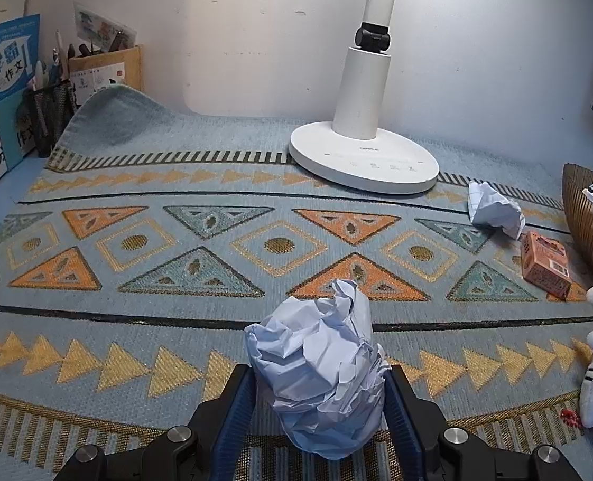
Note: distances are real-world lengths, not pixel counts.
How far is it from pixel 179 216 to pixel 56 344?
4.94 inches

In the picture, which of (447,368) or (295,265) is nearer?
(447,368)

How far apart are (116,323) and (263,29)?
1.180ft

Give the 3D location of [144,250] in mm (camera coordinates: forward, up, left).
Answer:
(198, -3, 100)

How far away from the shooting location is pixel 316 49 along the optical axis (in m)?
0.354

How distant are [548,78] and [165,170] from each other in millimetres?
535

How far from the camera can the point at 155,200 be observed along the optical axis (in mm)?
244

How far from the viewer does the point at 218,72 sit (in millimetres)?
369

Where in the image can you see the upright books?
(2, 95)

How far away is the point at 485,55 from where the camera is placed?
0.339m

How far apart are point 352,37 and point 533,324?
0.364 metres

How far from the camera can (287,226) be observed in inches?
8.95

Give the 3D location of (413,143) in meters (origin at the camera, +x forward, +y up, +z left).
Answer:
(0.355, 0.117, -0.134)

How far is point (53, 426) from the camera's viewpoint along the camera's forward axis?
0.325 feet

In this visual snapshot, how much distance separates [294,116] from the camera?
0.410 metres

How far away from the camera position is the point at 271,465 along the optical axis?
0.104 m

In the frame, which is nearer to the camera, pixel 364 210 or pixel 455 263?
pixel 455 263

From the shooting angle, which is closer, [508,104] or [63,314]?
[63,314]
